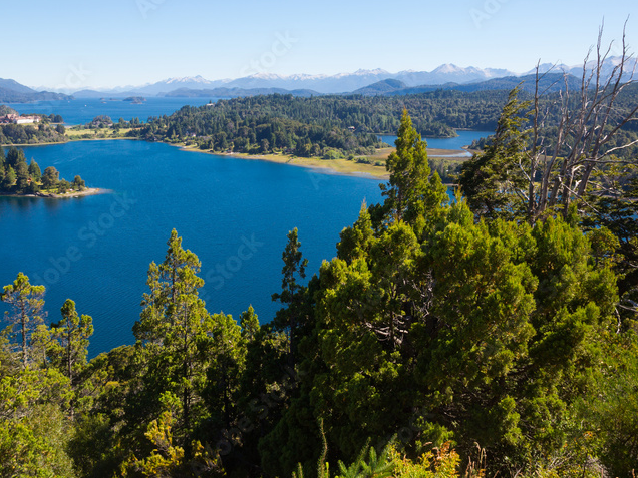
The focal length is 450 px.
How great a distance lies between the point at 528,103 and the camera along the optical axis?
2036 cm

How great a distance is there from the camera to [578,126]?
13.5 m

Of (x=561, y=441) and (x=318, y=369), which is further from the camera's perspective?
(x=318, y=369)

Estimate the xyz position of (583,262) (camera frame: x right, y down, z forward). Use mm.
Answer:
(5583, 500, 9916)

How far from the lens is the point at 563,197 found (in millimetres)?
16139

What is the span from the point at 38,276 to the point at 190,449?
3975 cm

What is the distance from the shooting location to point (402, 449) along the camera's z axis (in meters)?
8.75

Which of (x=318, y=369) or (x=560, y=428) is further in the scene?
(x=318, y=369)

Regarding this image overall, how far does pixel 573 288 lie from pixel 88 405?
74.8 feet

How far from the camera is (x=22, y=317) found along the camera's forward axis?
22.2 m

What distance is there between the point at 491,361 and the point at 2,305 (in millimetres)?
46045

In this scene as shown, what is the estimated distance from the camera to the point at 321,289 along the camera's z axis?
13.2 m

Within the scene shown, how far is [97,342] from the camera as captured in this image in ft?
119

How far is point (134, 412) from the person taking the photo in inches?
747

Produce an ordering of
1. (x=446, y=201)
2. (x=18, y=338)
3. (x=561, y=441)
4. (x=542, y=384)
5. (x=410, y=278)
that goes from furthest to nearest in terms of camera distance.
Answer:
(x=18, y=338) → (x=446, y=201) → (x=410, y=278) → (x=542, y=384) → (x=561, y=441)

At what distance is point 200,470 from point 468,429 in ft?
32.3

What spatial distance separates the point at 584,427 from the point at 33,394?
13.3 m

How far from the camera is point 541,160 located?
17.7 metres

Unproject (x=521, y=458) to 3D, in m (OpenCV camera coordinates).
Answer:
(3.79, 4.15, 8.73)

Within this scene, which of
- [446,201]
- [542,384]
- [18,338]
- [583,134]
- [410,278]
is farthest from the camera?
[18,338]

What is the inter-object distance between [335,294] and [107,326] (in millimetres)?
33836

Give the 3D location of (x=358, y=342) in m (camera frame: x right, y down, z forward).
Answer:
(0.88, 2.37, 10.39)

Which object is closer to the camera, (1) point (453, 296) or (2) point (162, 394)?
(1) point (453, 296)
